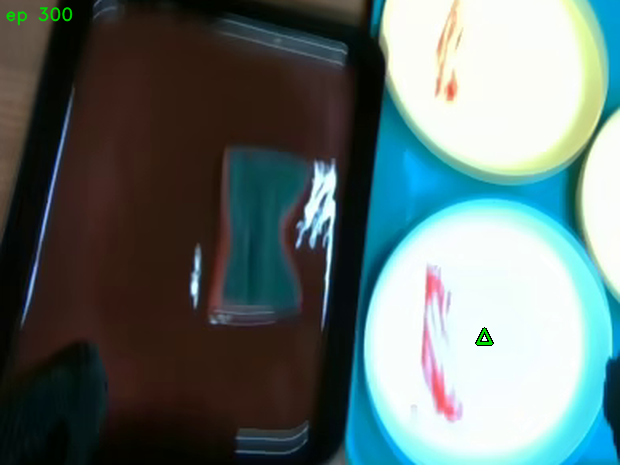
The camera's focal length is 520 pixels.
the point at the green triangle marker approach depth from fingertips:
0.207 metres.
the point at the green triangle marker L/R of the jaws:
Right.
